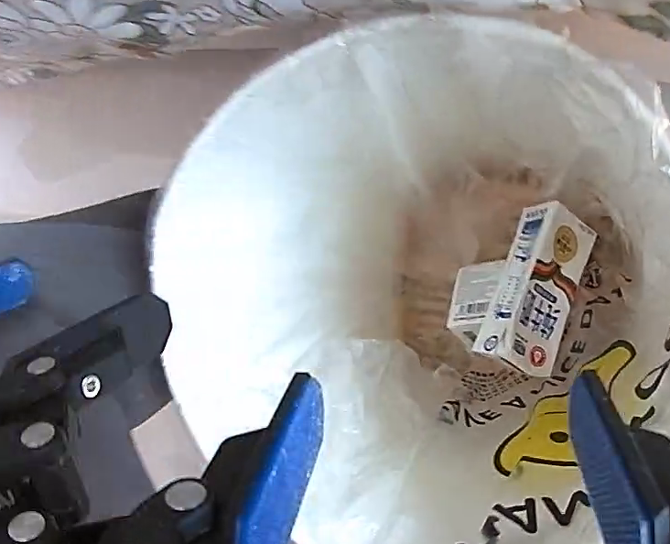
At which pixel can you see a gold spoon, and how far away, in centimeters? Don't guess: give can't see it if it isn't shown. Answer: can't see it
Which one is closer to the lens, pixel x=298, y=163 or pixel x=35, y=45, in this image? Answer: pixel x=35, y=45
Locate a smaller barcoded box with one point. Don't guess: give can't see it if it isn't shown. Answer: x=475, y=297
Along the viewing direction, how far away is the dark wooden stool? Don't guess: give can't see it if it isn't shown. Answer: can't see it
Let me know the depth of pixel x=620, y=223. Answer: about 33.0 centimetres
